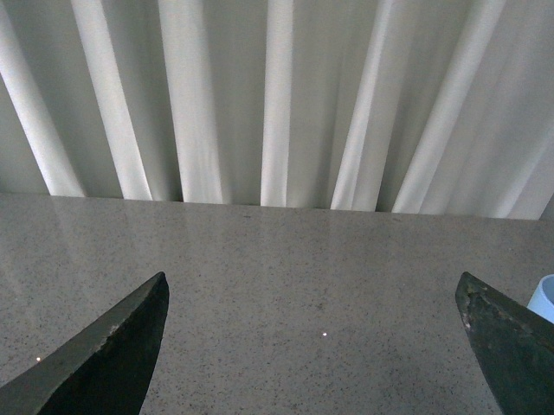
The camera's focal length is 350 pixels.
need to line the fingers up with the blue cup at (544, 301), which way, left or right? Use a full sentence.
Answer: Compared with the jaws, the blue cup at (544, 301) is off to the right.
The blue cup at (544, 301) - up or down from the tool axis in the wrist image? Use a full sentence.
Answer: For the jaws to point directly at the blue cup at (544, 301), the camera frame direction is down.
